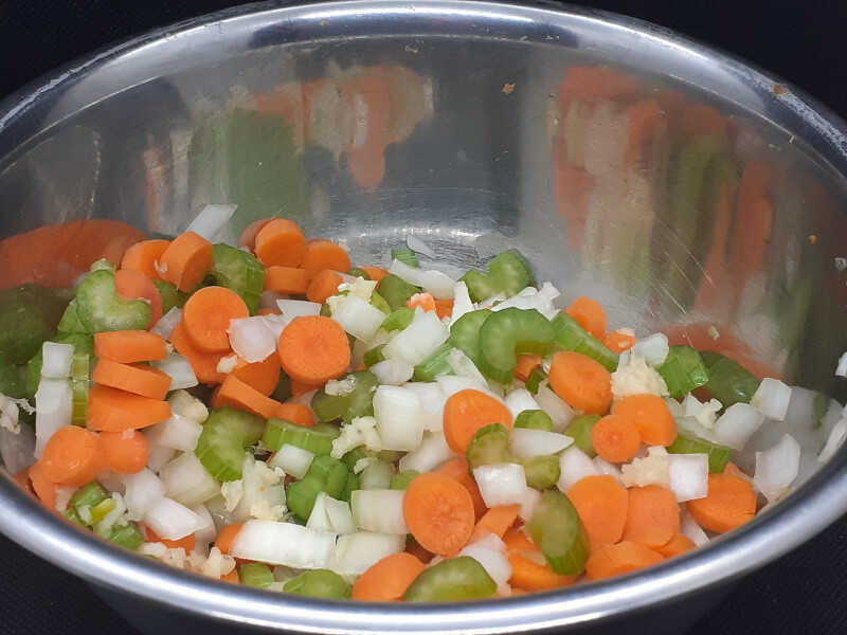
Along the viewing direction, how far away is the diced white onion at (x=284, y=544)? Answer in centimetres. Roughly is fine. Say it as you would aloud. Thirty-eight centimetres.
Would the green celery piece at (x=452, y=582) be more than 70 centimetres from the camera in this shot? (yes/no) No.
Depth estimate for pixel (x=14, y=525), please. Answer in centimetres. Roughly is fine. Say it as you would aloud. Thirty-two centimetres.
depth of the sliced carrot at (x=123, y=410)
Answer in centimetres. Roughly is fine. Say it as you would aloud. Thirty-eight centimetres.
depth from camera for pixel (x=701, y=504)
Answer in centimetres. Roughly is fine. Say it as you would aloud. Thirty-eight centimetres.
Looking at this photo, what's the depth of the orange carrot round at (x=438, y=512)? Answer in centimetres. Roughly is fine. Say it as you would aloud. Thirty-seven centimetres.
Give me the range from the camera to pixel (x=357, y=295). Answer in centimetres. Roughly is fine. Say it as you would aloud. Forty-four centimetres.
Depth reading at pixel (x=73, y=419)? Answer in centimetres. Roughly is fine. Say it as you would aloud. Thirty-nine centimetres.
